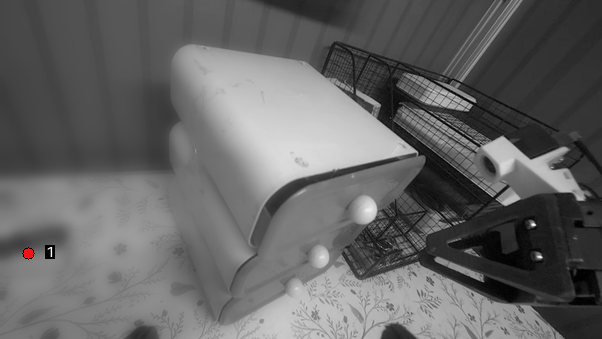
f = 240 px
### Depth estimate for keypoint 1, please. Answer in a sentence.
The z-distance from the camera to keypoint 1 is 26.1 cm.

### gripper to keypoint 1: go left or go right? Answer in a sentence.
To grasp keypoint 1, the jaws have to slide left.

